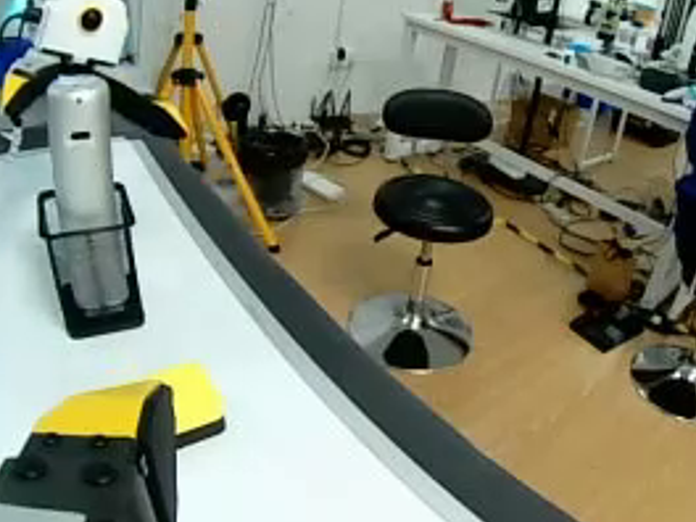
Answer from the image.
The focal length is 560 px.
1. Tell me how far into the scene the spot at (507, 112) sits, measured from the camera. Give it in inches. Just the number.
143.3
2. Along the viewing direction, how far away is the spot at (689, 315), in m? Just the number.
1.778
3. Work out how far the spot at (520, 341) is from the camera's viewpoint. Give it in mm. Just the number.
1693
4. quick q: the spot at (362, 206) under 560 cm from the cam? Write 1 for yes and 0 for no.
1
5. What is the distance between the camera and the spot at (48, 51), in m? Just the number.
0.432
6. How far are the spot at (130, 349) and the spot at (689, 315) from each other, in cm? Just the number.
196.2
